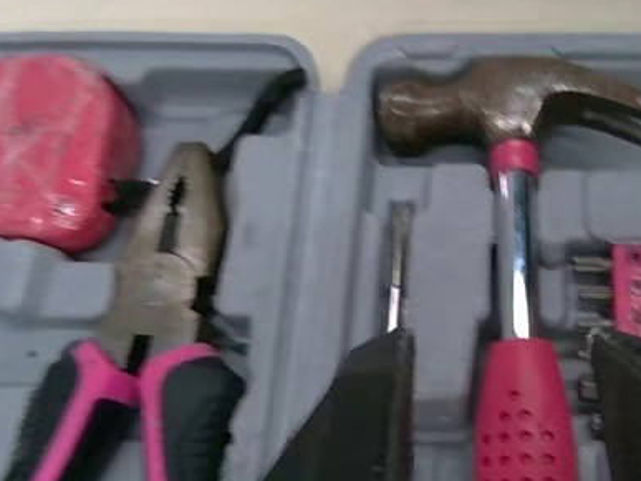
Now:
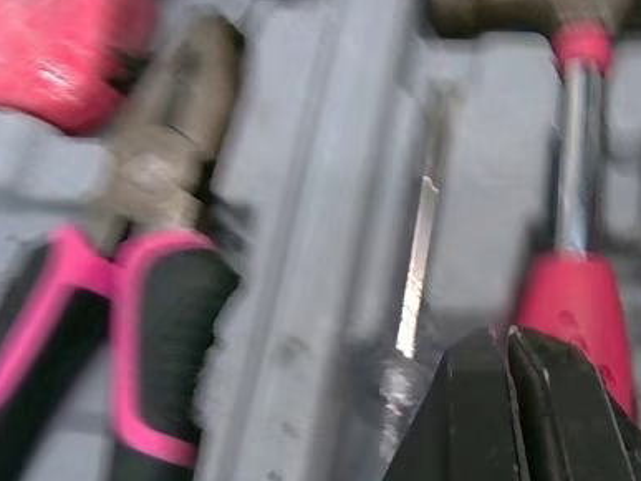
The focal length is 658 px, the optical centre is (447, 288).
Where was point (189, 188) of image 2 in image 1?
[189, 303]
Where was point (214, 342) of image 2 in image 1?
[230, 439]
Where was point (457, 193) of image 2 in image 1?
[420, 299]
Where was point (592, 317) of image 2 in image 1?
[536, 392]
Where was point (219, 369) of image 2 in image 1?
[234, 461]
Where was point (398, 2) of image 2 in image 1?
[358, 136]
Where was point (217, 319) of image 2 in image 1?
[230, 419]
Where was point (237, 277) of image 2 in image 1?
[243, 381]
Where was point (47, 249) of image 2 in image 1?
[75, 369]
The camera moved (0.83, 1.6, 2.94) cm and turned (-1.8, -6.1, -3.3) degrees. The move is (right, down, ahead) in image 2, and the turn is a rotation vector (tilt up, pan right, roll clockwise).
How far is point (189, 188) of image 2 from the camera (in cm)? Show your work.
In image 1: (189, 303)
Lens distortion: small
Corrected for the turn = (189, 303) rotated by (1.8, 6.1, 3.3) degrees = (267, 270)
Parallax in y = 270 − 188 = 82 px
Pixels from centre = 270 − 288 = -18 px
Depth = (focal length × move down − pixels from centre × move ahead) / parallax = (658 × 1.6 − (-18) × 2.94) / 82 = (1052.8 − (-52.92)) / 82 = 1105.72 / 82 = 13.5 cm
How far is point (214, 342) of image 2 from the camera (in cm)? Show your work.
In image 1: (230, 439)
Lens distortion: small
Corrected for the turn = (230, 439) rotated by (1.8, 6.1, 3.3) degrees = (299, 403)
Parallax in x = 299 − 214 = 85 px
Pixels from centre = 299 − 447 = -148 px
Depth = (focal length × move right − pixels from centre × move ahead) / parallax = (658 × 0.83 − (-148) × 2.94) / 85 = (546.14 − (-435.12)) / 85 = 981.26 / 85 = 11.5 cm
